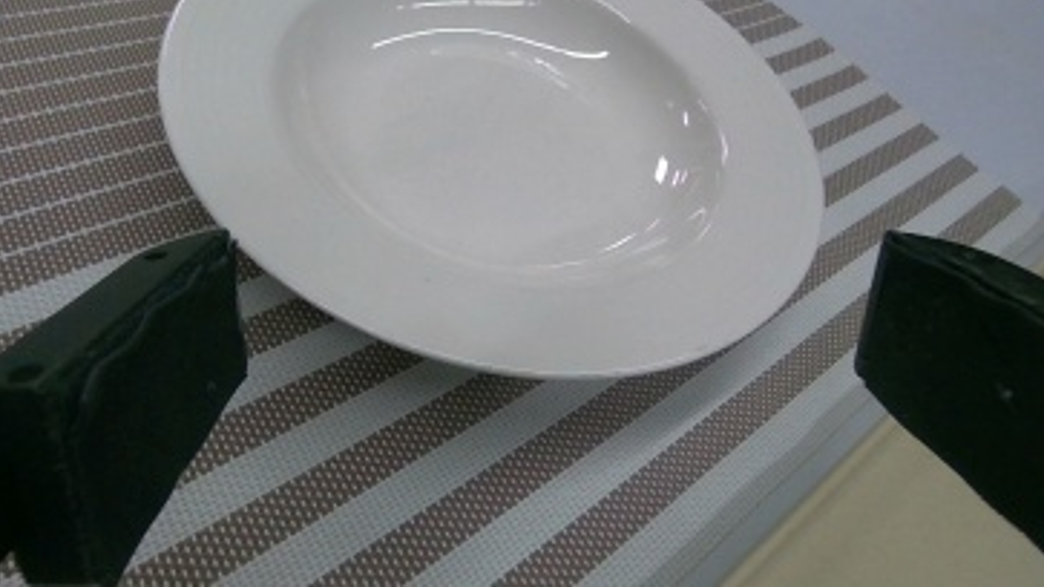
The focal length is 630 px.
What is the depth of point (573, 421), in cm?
17.6
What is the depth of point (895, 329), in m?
0.08
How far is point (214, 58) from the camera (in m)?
0.18
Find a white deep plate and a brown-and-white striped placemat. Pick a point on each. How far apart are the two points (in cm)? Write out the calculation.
White deep plate: pixel (490, 139), depth ≈ 22.7 cm
Brown-and-white striped placemat: pixel (395, 467), depth ≈ 15.7 cm
Difference across the image ≈ 9.7 cm
Depth difference = 22.7 - 15.7 = 7.0 cm
Distance = √(difference across the image² + depth difference²) = √(9.7² + 7.0²) = 12.0 cm
